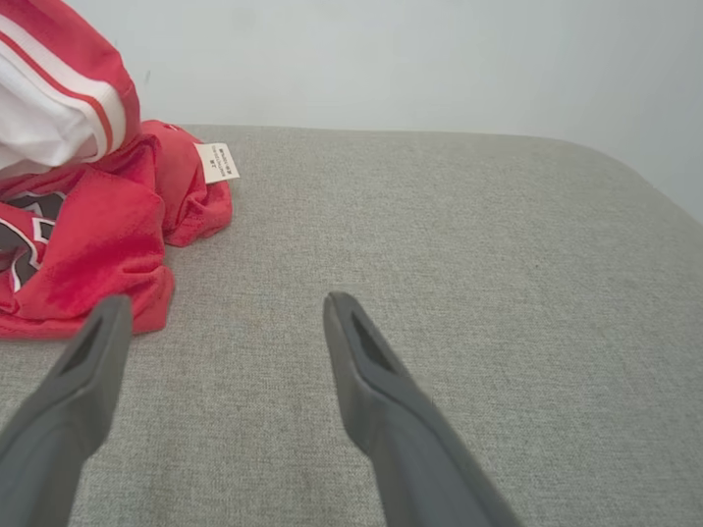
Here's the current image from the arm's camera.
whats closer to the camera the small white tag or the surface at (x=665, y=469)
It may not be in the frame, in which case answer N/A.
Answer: The surface at (x=665, y=469)
